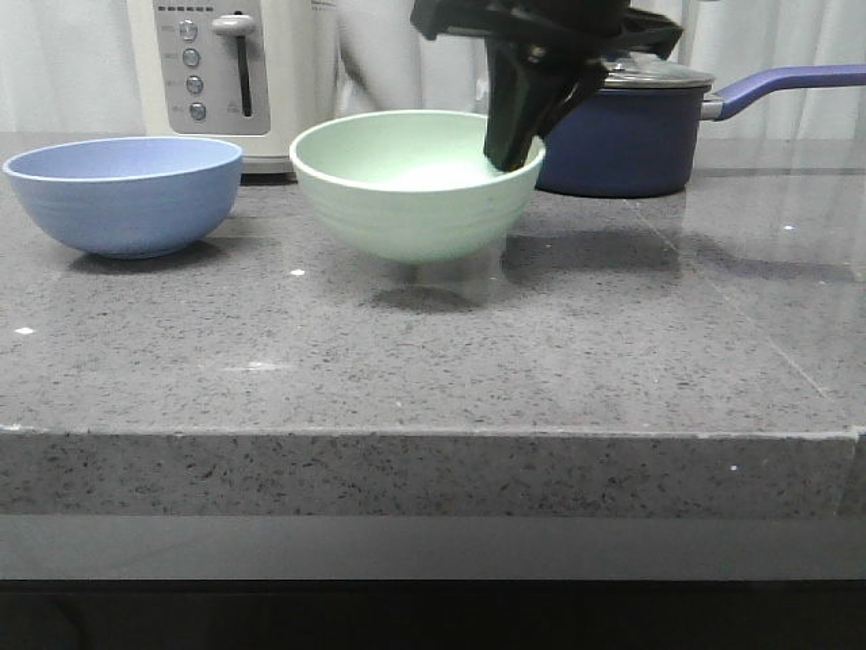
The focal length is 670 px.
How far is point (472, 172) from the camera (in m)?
0.41
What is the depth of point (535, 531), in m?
0.29
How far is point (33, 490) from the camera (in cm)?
25.3
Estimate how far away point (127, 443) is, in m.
0.24
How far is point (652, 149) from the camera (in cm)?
53.3
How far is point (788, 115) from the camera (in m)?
0.84
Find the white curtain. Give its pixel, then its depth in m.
(68, 67), 0.799 m
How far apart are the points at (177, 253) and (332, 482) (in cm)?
23.1
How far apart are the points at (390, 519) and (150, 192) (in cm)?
22.1
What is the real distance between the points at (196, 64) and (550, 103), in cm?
32.7
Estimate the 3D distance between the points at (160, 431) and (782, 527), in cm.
25.8
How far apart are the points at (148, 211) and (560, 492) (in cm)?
26.7
